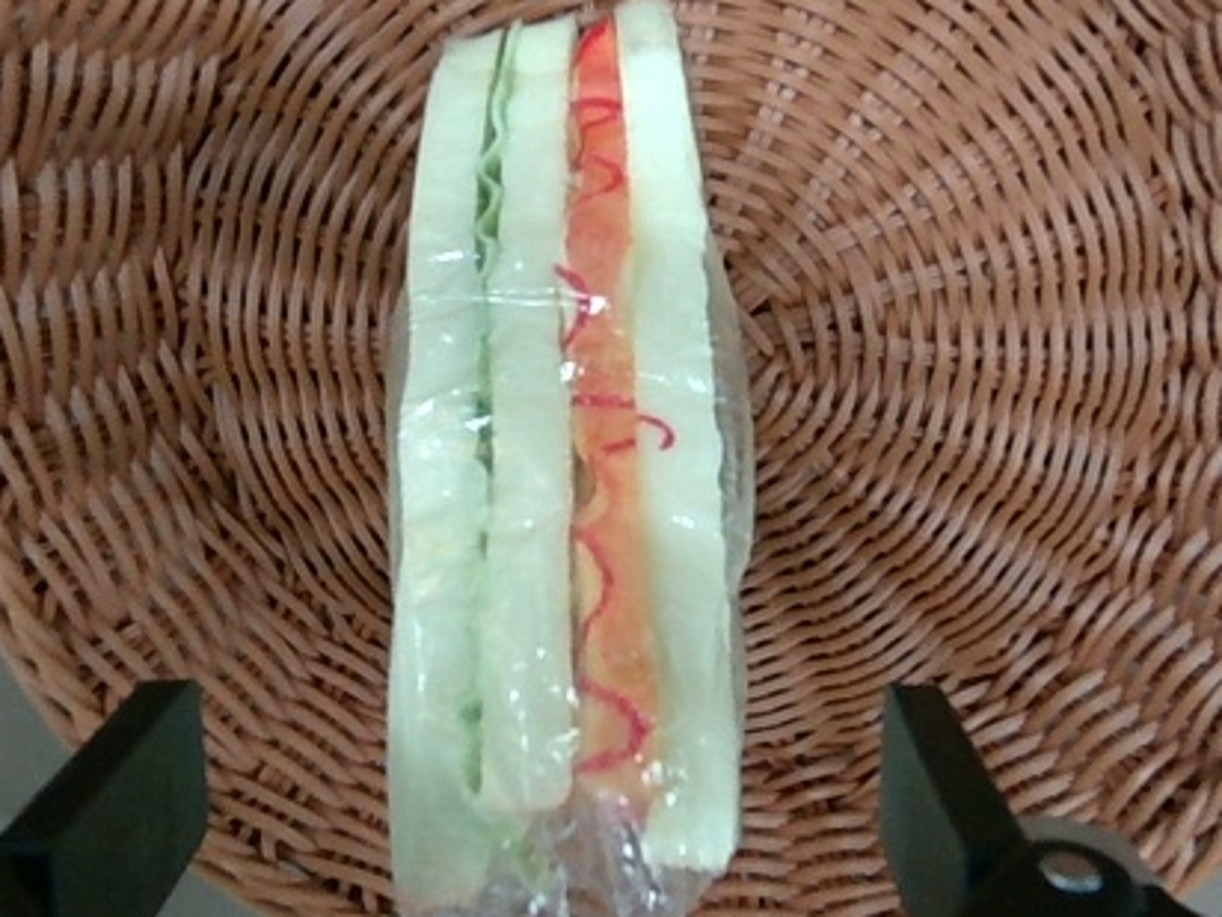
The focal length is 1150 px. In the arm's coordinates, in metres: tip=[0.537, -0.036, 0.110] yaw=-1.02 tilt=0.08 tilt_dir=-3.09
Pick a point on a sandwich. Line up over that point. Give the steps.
Sandwich: at (565, 526)
Where the gripper would land: (551, 701)
Gap right in the picture ~ 0.002 m
Gap up in the picture ~ 0.024 m
Picture right, in the arm's axes = (cos(yaw), sin(yaw)) = (cos(-1.02), sin(-1.02)) = (0.523, -0.852)
Picture up, in the arm's axes = (-sin(yaw), cos(yaw)) = (0.852, 0.523)
Move = gap right * picture right + gap up * picture up = 0.002 * (0.523, -0.852) + 0.024 * (0.852, 0.523) = (0.021, 0.011) m
New position = tip + move = (0.537, -0.036) + (0.021, 0.011) = (0.558, -0.025) m
Distance to move = sqrt(0.021**2 + 0.011**2) = 0.024 m
Lined up to begin with (within 0.02 m)? 0.024 >= 0.02, so no
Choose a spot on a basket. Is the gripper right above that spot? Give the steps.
Basket: at (1104, 200)
Where the gripper would land: (551, 701)
Gap right in the picture ~ 0.105 m
Gap up in the picture ~ 0.059 m
Picture right, in the arm's axes = (cos(yaw), sin(yaw)) = (cos(-1.02), sin(-1.02)) = (0.523, -0.852)
Picture up, in the arm's axes = (-sin(yaw), cos(yaw)) = (0.852, 0.523)
Move = gap right * picture right + gap up * picture up = 0.105 * (0.523, -0.852) + 0.059 * (0.852, 0.523) = (0.105, -0.059) m
New position = tip + move = (0.537, -0.036) + (0.105, -0.059) = (0.642, -0.095) m
Distance to move = sqrt(0.105**2 + (-0.059)**2) = 0.120 m
Lined up (within 0.02 m)? 0.120 >= 0.02, so no
